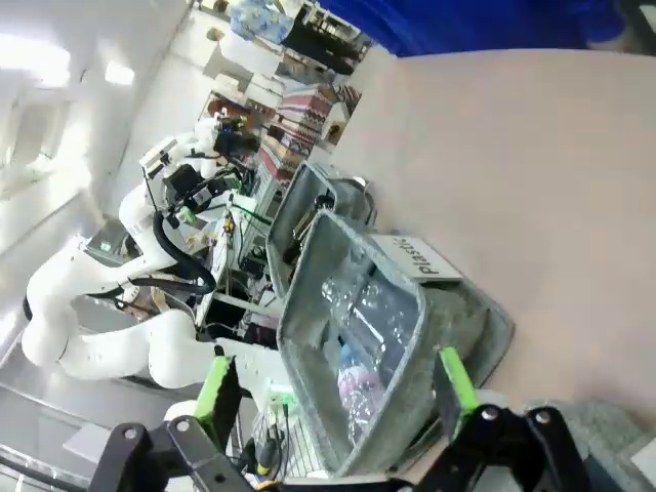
i need the depth for the spot at pixel (x=435, y=349)
(in inches)
roughly 10.8 inches
i need the depth for the spot at pixel (x=554, y=280)
(in inches)
roughly 11.2 inches
i need the depth for the spot at pixel (x=67, y=124)
(in inches)
roughly 103.3 inches
i need the depth for the spot at pixel (x=520, y=385)
(in inches)
roughly 10.9 inches
i need the depth for the spot at pixel (x=103, y=233)
(in inches)
roughly 187.0 inches
